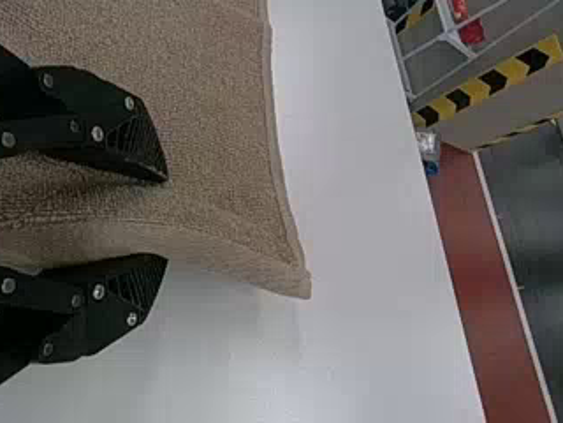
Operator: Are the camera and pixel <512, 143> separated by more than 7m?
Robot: no
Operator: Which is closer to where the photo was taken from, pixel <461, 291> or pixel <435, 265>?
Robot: pixel <435, 265>
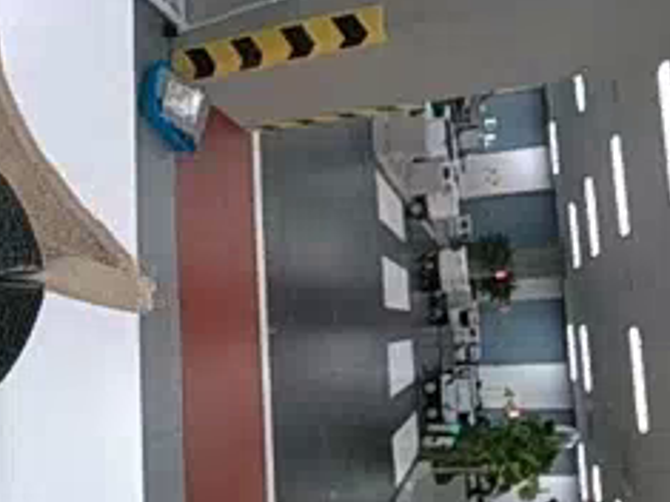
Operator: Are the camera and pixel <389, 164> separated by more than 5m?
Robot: yes
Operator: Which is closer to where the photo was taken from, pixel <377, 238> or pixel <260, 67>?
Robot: pixel <260, 67>
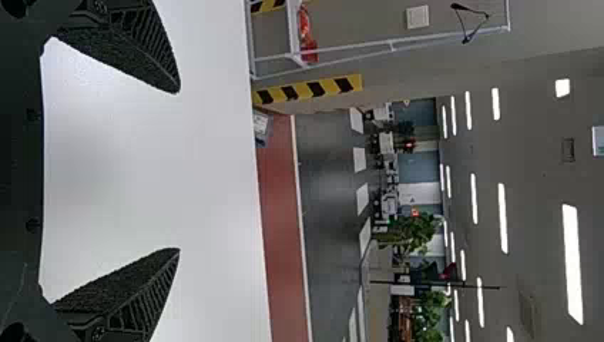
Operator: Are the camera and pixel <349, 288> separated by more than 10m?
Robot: no
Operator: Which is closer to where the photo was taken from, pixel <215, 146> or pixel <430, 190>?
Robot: pixel <215, 146>
